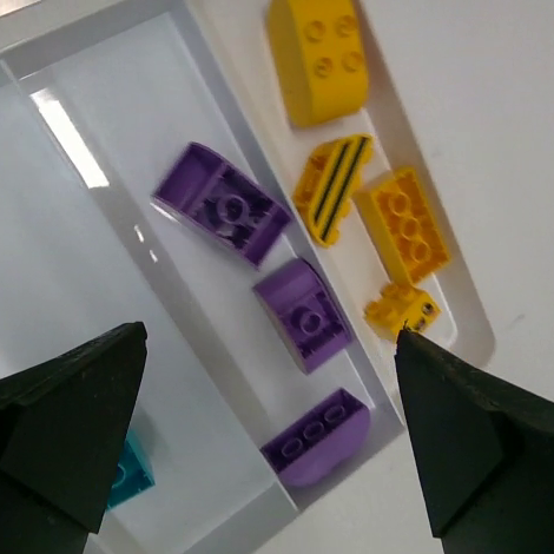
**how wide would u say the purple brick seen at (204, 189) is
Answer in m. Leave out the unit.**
0.031

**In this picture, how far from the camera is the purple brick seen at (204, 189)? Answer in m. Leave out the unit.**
0.207

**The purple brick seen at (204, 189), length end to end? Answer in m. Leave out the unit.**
0.059

